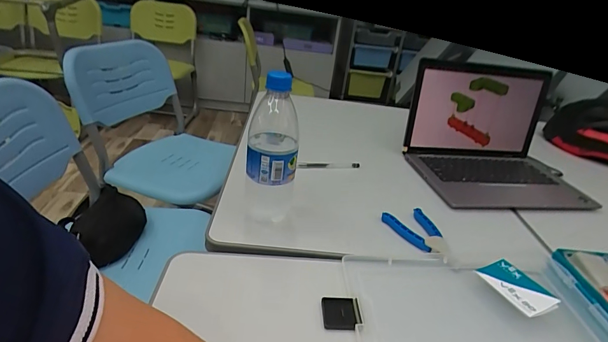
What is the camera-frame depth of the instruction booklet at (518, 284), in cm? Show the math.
Edge pixels: (489, 264), (549, 311)
Real size across the view ≈ 8.8 cm
Apparent size = √((549 - 489)² + (311 - 264)²) = 76 px
Focal length ≈ 360 px
Depth = focal length × real size / apparent size = 360 × 8.8 / 76 = 41.7 cm
